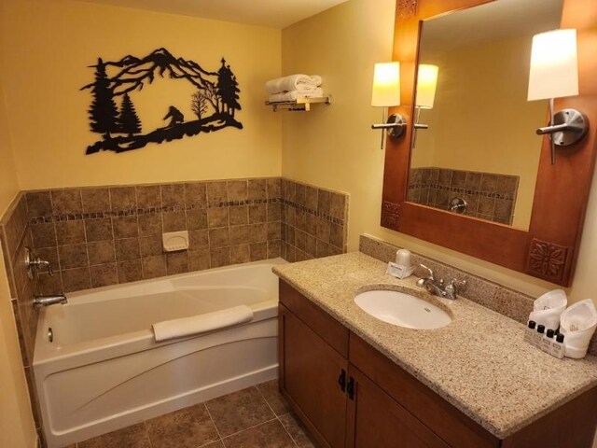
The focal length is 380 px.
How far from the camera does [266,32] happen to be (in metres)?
2.82

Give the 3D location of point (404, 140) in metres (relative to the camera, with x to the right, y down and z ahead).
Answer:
(0.52, -0.41, 1.87)

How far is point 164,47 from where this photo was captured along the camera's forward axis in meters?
2.51

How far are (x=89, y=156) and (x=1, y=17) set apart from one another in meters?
0.83

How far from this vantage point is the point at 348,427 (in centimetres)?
157

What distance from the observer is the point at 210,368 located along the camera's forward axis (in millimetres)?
2254

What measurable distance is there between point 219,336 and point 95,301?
918 millimetres

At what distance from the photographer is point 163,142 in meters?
2.63

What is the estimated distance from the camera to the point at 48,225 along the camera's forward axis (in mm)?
2395

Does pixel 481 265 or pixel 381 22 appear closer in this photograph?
pixel 481 265

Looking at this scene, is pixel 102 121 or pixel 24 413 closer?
pixel 24 413

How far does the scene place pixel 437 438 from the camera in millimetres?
1151

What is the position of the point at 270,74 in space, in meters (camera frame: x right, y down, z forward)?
(-0.22, -1.14, 2.91)

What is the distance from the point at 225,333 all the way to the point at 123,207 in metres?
1.12

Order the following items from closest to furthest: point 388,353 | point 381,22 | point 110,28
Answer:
1. point 388,353
2. point 381,22
3. point 110,28

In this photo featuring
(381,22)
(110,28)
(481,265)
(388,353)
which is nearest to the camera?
(388,353)

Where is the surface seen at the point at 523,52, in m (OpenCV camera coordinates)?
(0.80, -0.61, 1.36)

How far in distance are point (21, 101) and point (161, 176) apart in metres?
0.88

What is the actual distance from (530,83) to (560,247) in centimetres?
56

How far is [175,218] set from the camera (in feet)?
9.09

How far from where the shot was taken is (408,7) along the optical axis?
1769 millimetres

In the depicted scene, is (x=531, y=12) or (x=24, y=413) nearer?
(x=531, y=12)

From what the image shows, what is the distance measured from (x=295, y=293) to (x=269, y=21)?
191cm
